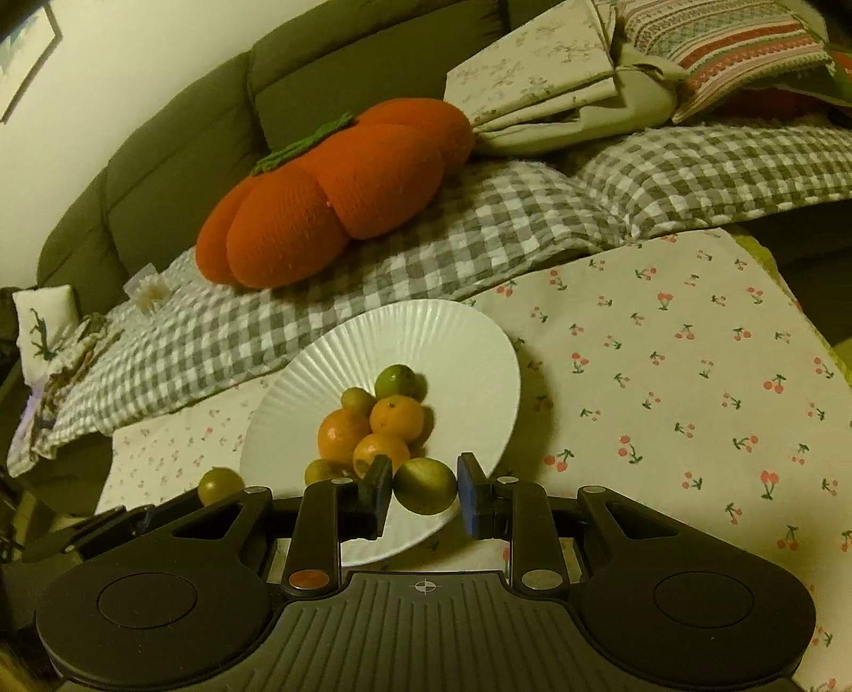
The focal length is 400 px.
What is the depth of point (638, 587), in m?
0.051
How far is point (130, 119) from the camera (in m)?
0.762
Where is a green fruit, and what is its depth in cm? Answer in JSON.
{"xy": [424, 484], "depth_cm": 12.7}
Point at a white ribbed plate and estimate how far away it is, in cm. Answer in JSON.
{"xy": [466, 359], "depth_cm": 26.9}
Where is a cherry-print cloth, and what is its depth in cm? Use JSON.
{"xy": [679, 385], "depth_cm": 21.4}
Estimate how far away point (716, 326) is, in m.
0.222
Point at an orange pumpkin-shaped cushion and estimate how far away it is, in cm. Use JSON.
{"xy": [379, 174], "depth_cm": 31.9}
